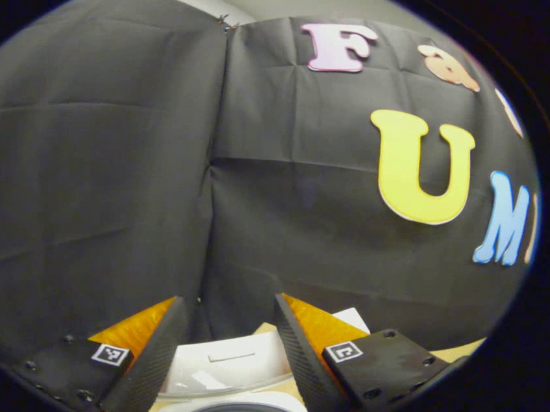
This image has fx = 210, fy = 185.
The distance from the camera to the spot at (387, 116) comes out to 48.9 centimetres.
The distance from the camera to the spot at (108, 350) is 4.5 centimetres.
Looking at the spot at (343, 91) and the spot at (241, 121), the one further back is the spot at (241, 121).
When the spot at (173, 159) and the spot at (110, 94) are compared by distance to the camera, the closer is the spot at (110, 94).
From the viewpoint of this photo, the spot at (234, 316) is 71.5 centimetres away.
